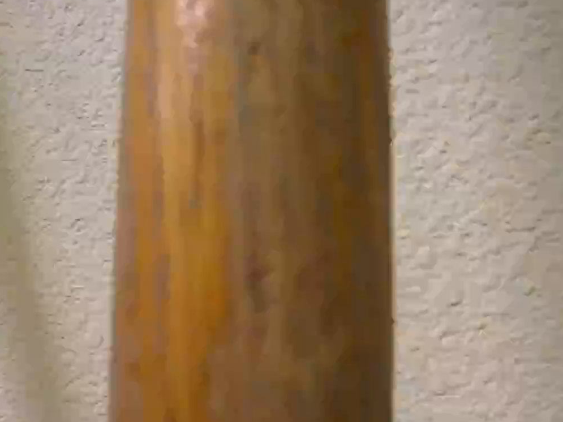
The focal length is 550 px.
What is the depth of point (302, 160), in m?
0.06
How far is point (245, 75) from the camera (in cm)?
6.2
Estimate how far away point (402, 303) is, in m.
0.17
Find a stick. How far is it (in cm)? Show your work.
Location: (254, 239)
Opposite edges: (115, 269), (390, 270)
Size in pixels = √((390 - 115)² + (270 - 269)²) = 275 px
Actual size ≈ 3.4 cm
Distance = focal length · actual size / size in pixels = 550 · 3.4 / 275 = 6.8 cm
